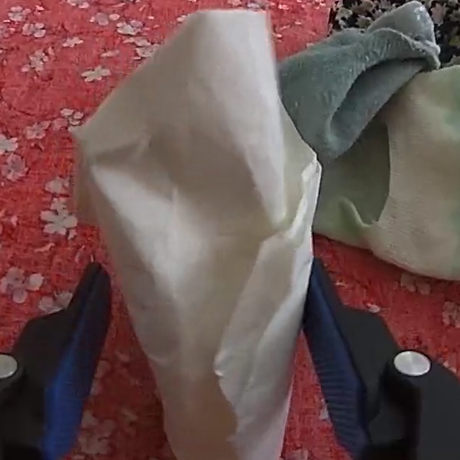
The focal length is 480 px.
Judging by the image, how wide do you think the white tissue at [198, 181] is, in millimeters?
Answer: 42 mm
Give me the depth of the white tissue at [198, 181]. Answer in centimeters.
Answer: 9.6 cm
